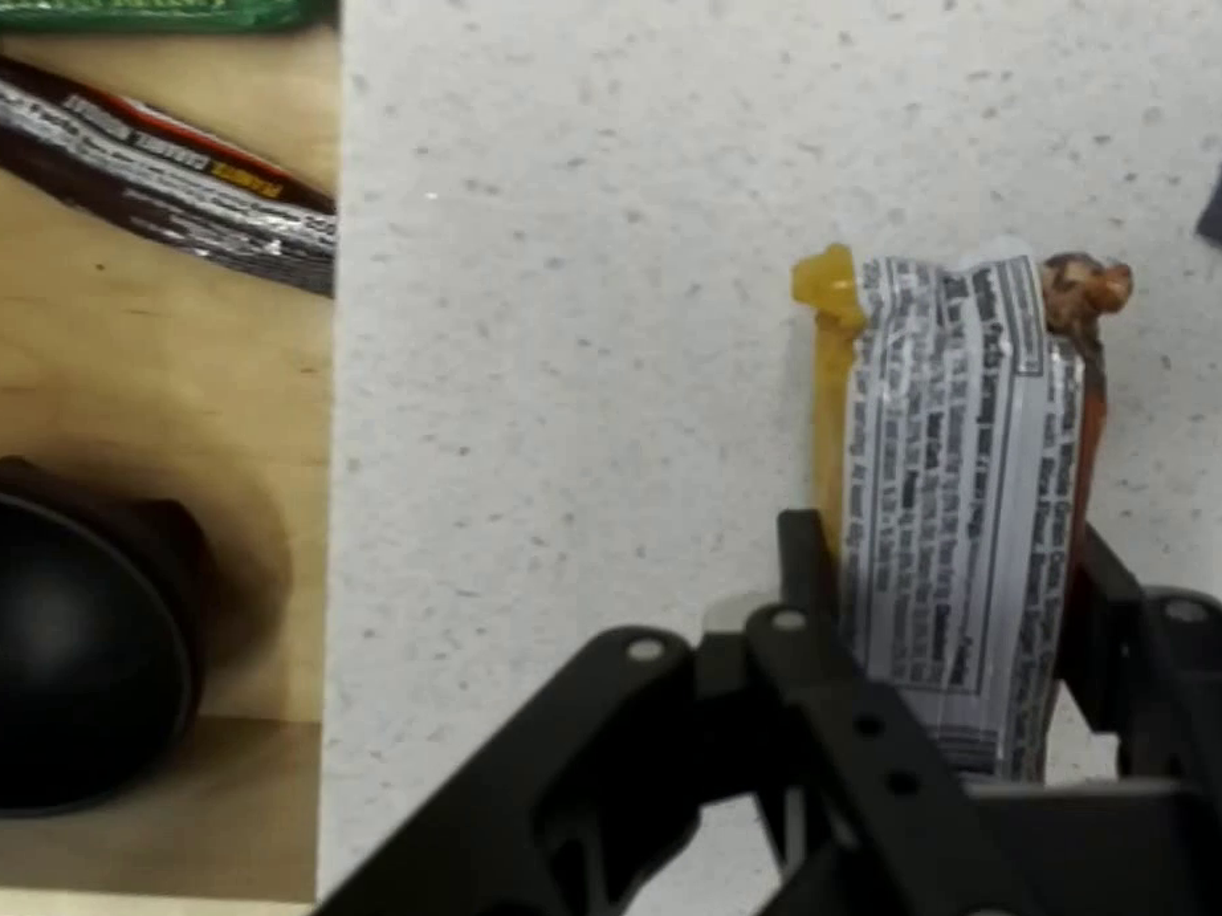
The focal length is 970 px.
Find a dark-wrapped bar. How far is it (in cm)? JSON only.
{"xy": [150, 179], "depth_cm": 28.0}
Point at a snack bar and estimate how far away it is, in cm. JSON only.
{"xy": [958, 426], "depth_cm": 13.8}
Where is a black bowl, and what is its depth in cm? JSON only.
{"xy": [31, 636], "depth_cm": 34.2}
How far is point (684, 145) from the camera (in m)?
0.175
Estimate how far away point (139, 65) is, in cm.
29.3
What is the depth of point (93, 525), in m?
0.284
